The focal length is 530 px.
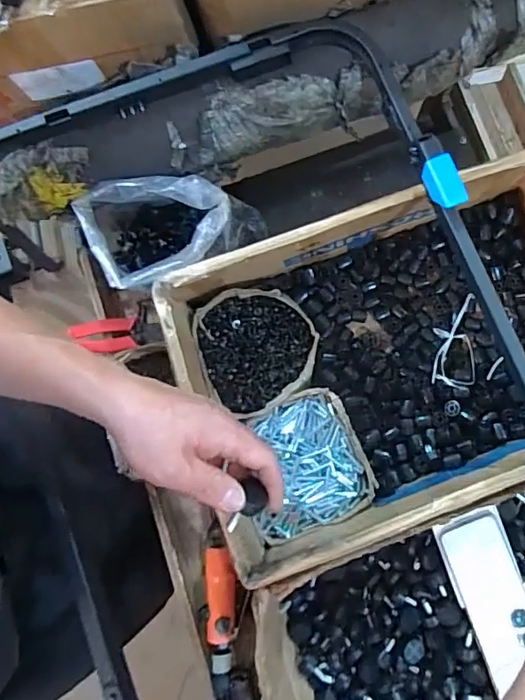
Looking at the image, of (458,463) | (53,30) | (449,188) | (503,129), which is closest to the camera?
(449,188)

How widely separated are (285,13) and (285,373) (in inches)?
17.92

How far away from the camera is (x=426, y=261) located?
72.7cm

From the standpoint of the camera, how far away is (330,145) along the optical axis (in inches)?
32.94

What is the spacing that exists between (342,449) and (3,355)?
40.9cm

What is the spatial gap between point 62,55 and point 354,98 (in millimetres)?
352

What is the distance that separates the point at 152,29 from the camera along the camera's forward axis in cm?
60.0

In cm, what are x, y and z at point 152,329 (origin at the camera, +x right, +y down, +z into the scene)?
(-15.0, -4.3, 81.7)

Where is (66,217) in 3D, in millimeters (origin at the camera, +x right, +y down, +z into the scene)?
(-254, -189, 741)

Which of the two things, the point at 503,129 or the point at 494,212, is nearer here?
the point at 494,212

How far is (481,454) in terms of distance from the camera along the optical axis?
690 mm

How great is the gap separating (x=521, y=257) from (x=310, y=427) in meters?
0.376

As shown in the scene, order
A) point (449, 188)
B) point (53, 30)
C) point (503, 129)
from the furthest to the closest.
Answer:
point (503, 129), point (53, 30), point (449, 188)

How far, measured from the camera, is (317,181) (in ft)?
2.725

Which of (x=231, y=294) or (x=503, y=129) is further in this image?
(x=503, y=129)

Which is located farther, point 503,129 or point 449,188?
point 503,129

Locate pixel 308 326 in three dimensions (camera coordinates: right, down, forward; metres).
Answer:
(0.067, -0.041, 0.695)

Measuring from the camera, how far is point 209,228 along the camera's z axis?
0.642 meters

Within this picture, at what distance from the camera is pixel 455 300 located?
724 mm

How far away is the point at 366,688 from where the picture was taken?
0.718 metres

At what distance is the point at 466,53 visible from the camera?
582mm

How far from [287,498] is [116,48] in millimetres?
587

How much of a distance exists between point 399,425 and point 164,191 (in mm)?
428
